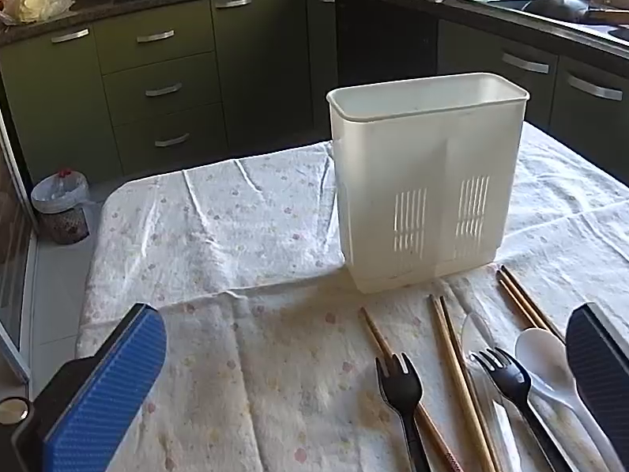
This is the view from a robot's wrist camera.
Calculate the distance from the white spoon at (537, 347) to the black plastic fork at (397, 379). No need to be exact. -> 4in
Confirm or deny: the white slotted basket at (423, 151) is wider than 3in. -> yes
Tell me the distance from the viewpoint to the black plastic fork at (397, 379). No need to be exact. -> 12in
Estimate the camera's range to the white spoon. No need to be exact. -> 13in
Distance of the white slotted basket at (423, 151) from the lens? No need to be exact. -> 13in
